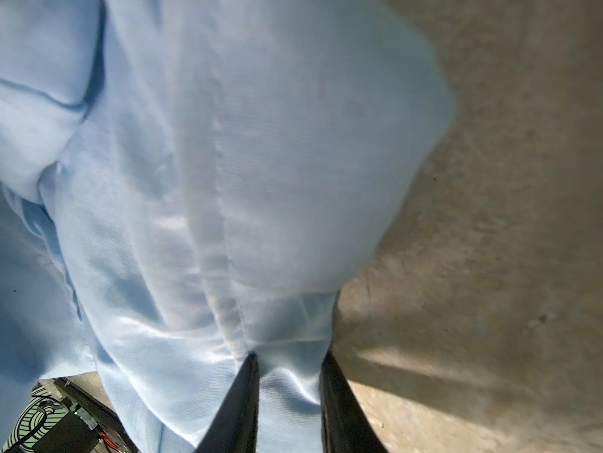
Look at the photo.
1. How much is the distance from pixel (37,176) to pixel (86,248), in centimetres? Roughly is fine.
Straight line: 3 cm.
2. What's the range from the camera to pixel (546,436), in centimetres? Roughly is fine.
I'd say 7 cm.
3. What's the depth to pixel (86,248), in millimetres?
Looks like 95 mm.
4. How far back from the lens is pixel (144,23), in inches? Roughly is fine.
It's about 2 in away.
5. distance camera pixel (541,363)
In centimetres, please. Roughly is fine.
Estimated at 6 cm.
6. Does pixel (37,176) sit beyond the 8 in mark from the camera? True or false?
False.
